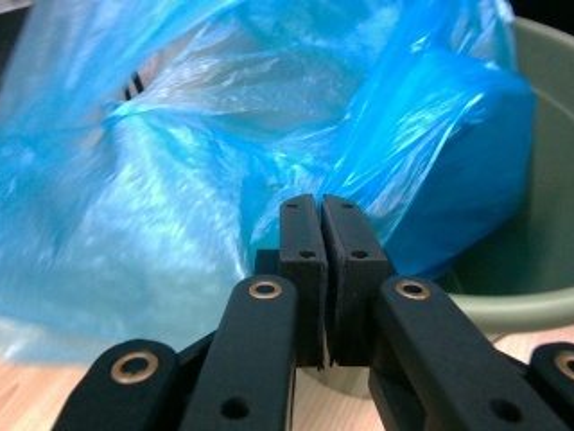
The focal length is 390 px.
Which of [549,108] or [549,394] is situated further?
[549,108]

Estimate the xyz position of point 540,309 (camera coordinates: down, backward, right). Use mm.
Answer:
(26, -108, 70)

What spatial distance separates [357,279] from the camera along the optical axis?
0.08 m

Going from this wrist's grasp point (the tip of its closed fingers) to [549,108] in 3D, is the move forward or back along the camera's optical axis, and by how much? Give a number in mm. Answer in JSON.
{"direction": "forward", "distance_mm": 116}

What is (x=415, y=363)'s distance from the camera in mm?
58

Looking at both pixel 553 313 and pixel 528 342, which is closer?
pixel 553 313

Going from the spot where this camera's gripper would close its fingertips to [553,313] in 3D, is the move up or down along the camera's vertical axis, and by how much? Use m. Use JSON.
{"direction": "down", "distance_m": 0.019}

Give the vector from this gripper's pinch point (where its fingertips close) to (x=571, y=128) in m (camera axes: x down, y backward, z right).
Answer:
(-0.056, -0.106, 0.152)

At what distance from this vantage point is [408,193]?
0.13 metres

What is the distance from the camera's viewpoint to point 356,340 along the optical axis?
0.267ft

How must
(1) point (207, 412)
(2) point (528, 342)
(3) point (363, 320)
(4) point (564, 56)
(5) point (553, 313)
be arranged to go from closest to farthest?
1. (1) point (207, 412)
2. (3) point (363, 320)
3. (5) point (553, 313)
4. (4) point (564, 56)
5. (2) point (528, 342)

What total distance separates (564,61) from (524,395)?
236mm

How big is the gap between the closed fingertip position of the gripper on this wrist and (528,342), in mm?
280

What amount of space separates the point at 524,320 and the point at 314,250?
0.225 ft

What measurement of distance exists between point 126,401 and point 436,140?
113mm

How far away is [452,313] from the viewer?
6.5 centimetres

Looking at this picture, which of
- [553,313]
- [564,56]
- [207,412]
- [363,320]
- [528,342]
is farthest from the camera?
[528,342]

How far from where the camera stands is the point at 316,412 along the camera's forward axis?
11.02 inches

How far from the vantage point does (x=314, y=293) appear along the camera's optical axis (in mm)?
79

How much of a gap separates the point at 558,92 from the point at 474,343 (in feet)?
0.74

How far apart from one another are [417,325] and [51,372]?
13.12 inches

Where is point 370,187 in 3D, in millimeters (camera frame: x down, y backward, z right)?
(-9, -133, 28)

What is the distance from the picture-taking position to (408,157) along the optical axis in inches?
5.06

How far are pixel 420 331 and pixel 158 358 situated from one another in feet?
0.13

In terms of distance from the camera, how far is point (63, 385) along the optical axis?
29.5cm

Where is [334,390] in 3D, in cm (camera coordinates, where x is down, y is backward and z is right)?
(12.9, -28.7, 3.5)
